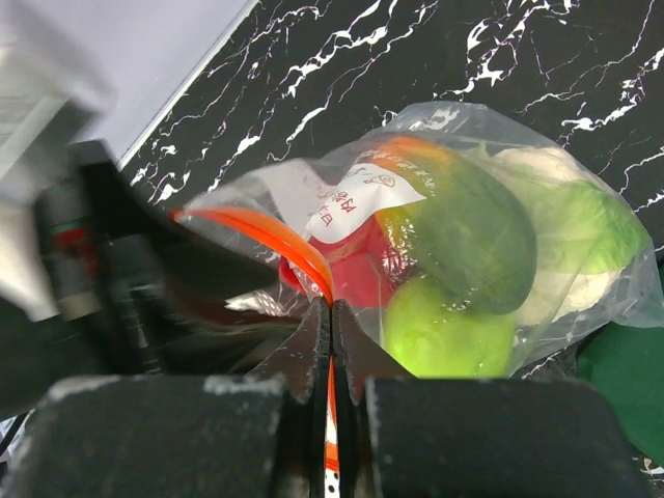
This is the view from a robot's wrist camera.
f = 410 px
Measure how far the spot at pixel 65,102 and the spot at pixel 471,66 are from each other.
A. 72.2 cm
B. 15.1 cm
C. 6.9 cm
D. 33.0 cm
D
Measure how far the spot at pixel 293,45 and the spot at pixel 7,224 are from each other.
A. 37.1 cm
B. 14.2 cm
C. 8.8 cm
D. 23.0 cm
A
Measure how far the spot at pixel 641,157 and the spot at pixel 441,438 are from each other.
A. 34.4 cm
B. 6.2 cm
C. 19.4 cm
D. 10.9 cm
A
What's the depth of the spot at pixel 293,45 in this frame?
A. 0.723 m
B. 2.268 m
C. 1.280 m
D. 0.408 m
D
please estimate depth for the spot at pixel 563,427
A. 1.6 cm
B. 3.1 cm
B
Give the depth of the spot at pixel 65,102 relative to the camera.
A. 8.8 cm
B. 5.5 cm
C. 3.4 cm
A
